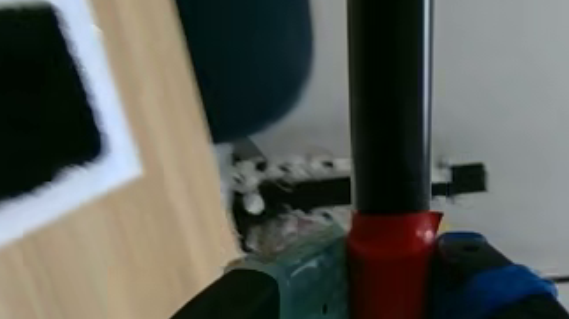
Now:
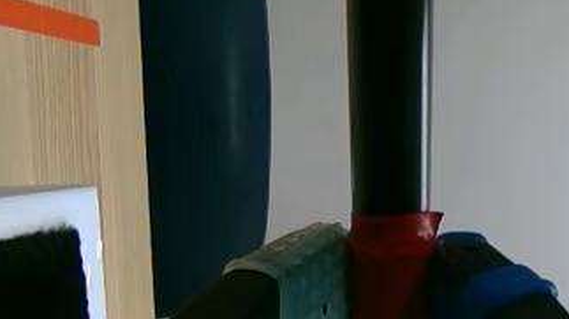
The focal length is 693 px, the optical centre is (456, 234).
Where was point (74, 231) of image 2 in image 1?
[53, 10]
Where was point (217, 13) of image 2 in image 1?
out of view
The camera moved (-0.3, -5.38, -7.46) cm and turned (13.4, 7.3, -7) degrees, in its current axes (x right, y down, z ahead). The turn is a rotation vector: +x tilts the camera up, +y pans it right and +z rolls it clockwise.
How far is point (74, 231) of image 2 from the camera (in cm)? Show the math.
In image 1: (53, 10)
Lens distortion: too large to triangulate
Depth by eye ≈ 38.5 cm
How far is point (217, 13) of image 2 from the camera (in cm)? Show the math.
In image 1: out of view, so can't triangulate
Depth by eye ≈ 64.9 cm
